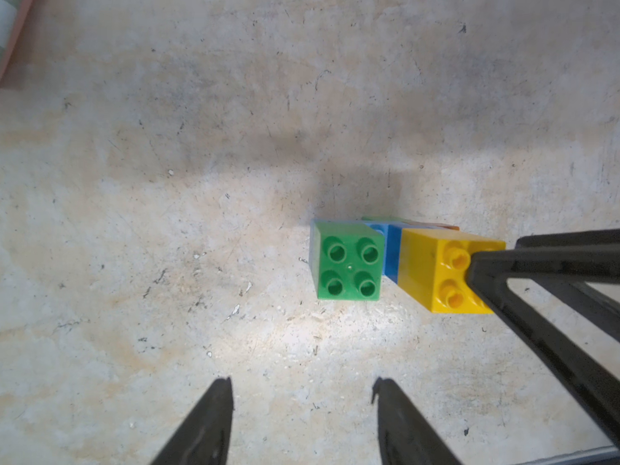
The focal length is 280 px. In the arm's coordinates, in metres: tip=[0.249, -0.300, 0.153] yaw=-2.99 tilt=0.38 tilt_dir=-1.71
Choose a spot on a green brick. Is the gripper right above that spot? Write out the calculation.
Green brick: at (346, 246)
Where the gripper would land: (274, 270)
Offset right in the image ≈ 0.028 m
Offset up in the image ≈ 0.037 m
Image right, in the arm's axes = (cos(yaw), sin(yaw)) = (cos(-2.99), sin(-2.99)) = (-0.989, -0.151)
Image up, in the arm's axes = (-sin(yaw), cos(yaw)) = (0.151, -0.989)
Move = offset right * image right + offset up * image up = 0.028 * (-0.989, -0.151) + 0.037 * (0.151, -0.989) = (-0.022, -0.041) m
Target = tip + move = (0.249, -0.300) + (-0.022, -0.041) = (0.227, -0.341) m
Distance to move = sqrt((-0.022)^2 + (-0.041)^2) = 0.047 m
Lined up (within 0.02 m)? 0.047 >= 0.02, so no
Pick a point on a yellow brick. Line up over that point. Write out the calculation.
Yellow brick: at (436, 253)
Where the gripper would land: (274, 270)
Offset right in the image ≈ 0.063 m
Offset up in the image ≈ 0.037 m
Image right, in the arm's axes = (cos(yaw), sin(yaw)) = (cos(-2.99), sin(-2.99)) = (-0.989, -0.151)
Image up, in the arm's axes = (-sin(yaw), cos(yaw)) = (0.151, -0.989)
Move = offset right * image right + offset up * image up = 0.063 * (-0.989, -0.151) + 0.037 * (0.151, -0.989) = (-0.057, -0.046) m
Target = tip + move = (0.249, -0.300) + (-0.057, -0.046) = (0.192, -0.346) m
Distance to move = sqrt((-0.057)^2 + (-0.046)^2) = 0.073 m
Lined up to begin with (within 0.02 m)? 0.073 >= 0.02, so no
